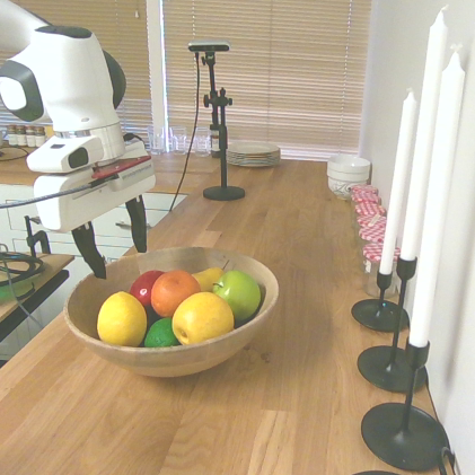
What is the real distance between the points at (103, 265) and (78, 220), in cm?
8.8
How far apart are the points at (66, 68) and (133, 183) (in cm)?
19.6
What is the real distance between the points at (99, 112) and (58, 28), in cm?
11.1
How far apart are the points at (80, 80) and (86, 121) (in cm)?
5.2
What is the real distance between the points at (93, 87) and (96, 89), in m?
0.005
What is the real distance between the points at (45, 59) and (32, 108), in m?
0.078
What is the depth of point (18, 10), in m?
0.715
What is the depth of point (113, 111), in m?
0.620
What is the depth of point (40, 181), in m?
0.571
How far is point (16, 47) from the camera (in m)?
0.741
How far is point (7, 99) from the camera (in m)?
0.619
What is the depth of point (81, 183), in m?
0.606
